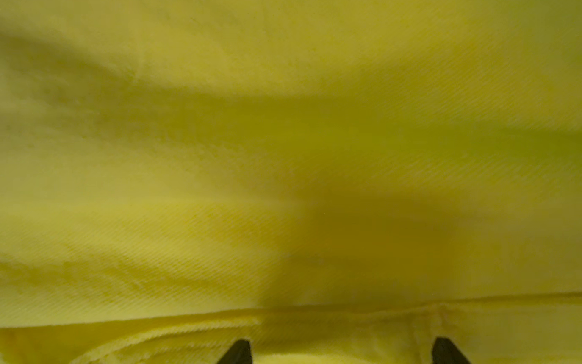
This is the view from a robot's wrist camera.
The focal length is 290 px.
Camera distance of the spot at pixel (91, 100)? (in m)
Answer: 0.107 m
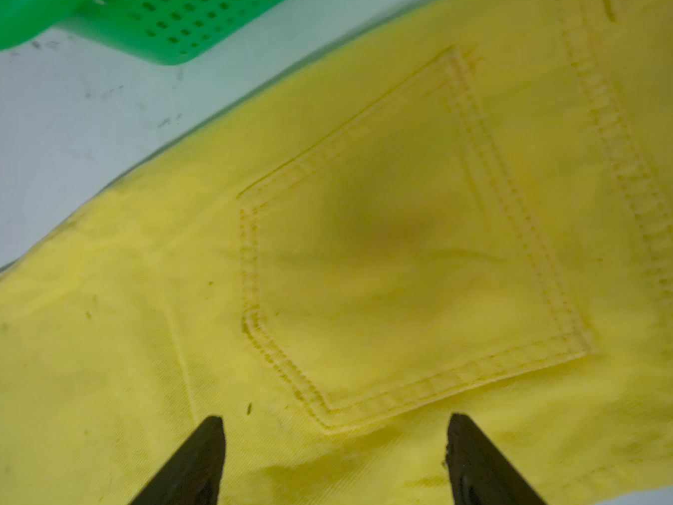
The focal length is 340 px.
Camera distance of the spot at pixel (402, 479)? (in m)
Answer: 0.156 m
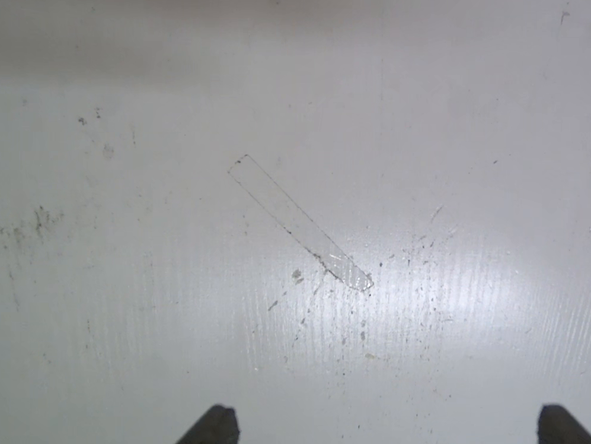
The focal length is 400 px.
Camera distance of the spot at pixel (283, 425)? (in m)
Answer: 0.236 m
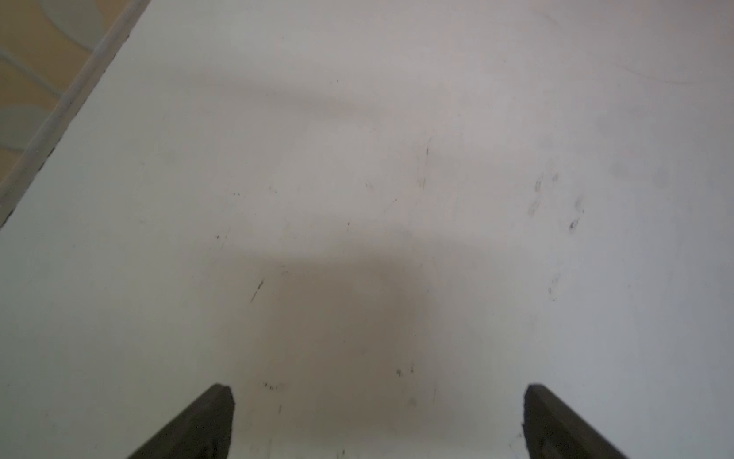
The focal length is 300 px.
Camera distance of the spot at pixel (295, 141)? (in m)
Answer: 0.190 m
